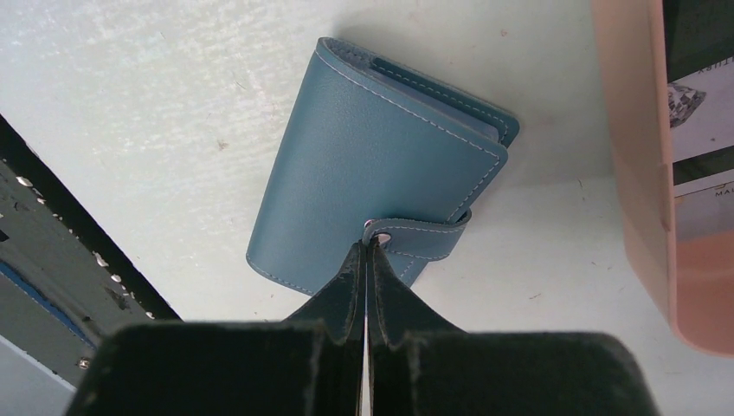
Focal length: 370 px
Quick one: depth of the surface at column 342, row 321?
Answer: 7.5 cm.
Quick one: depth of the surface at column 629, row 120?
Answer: 11.0 cm.
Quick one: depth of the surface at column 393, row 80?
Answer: 12.6 cm.
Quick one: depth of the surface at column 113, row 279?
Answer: 21.1 cm.
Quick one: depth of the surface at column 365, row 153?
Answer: 12.9 cm.
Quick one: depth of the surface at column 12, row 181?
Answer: 17.3 cm.
